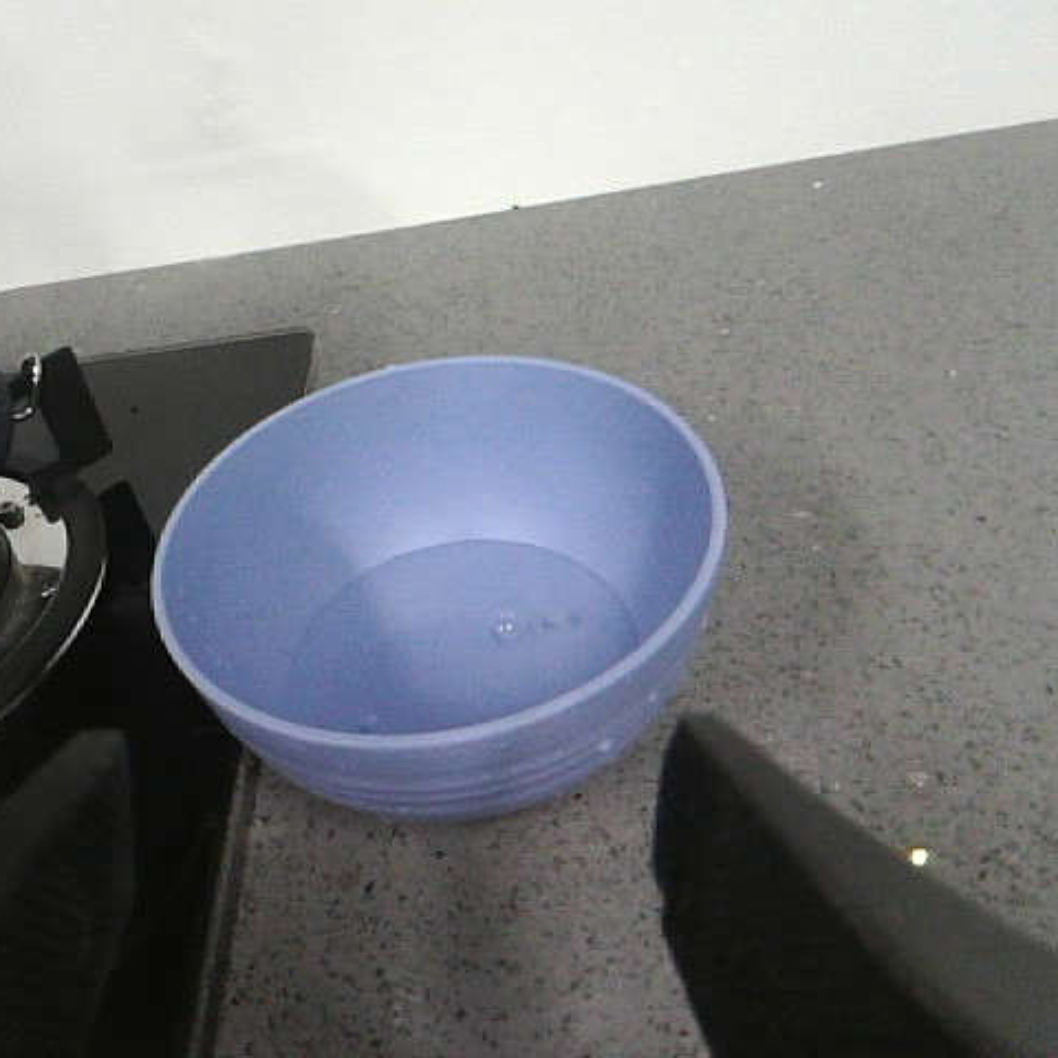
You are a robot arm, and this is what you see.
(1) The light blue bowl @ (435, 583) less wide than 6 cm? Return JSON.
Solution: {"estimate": false}
